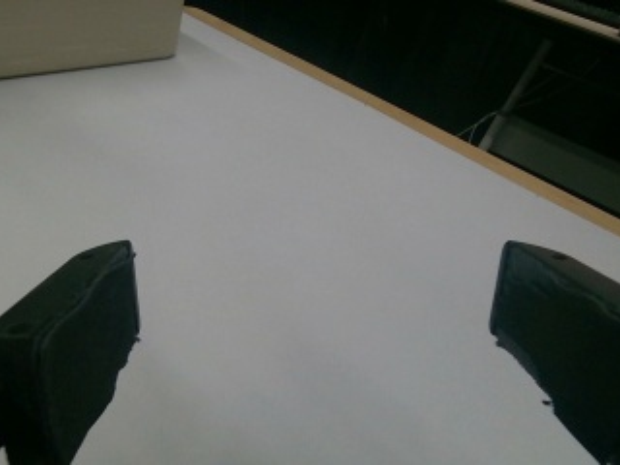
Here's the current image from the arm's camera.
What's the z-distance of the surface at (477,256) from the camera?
0.306 meters

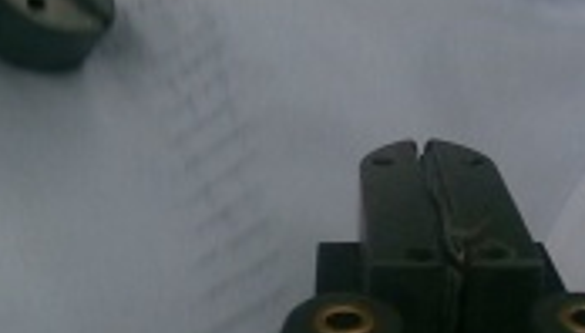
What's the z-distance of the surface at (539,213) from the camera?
0.133 meters

